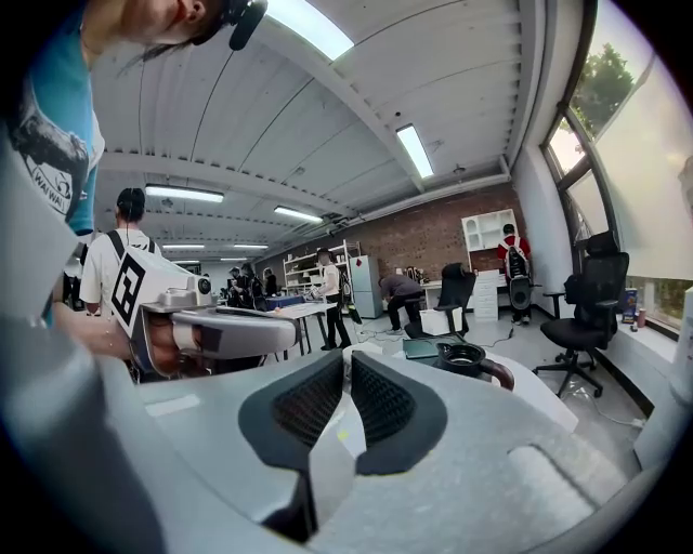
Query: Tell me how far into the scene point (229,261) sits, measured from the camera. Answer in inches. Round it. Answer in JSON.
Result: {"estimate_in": 202}
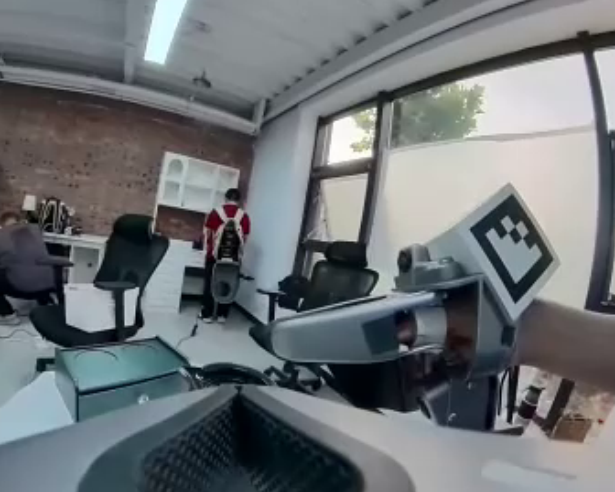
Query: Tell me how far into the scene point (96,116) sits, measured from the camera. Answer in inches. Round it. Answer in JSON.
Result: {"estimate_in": 99}
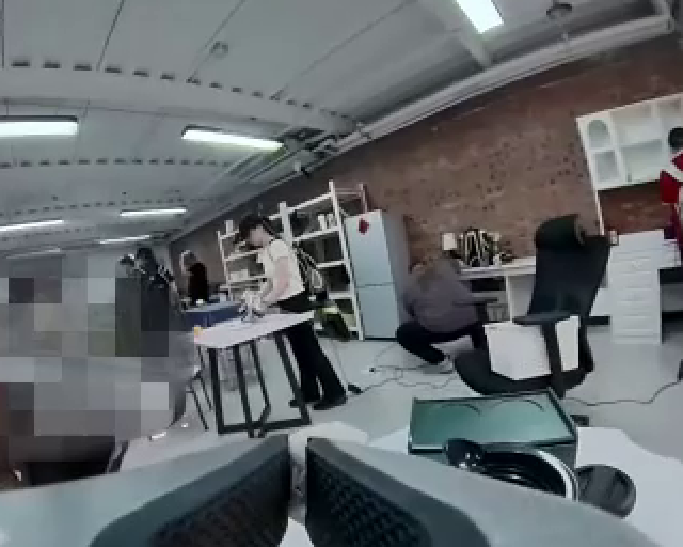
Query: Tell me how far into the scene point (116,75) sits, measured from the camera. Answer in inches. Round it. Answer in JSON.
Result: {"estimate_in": 77}
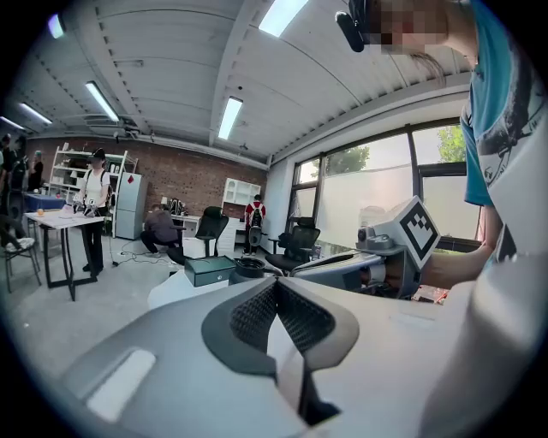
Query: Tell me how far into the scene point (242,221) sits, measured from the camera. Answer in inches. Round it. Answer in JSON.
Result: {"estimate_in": 140}
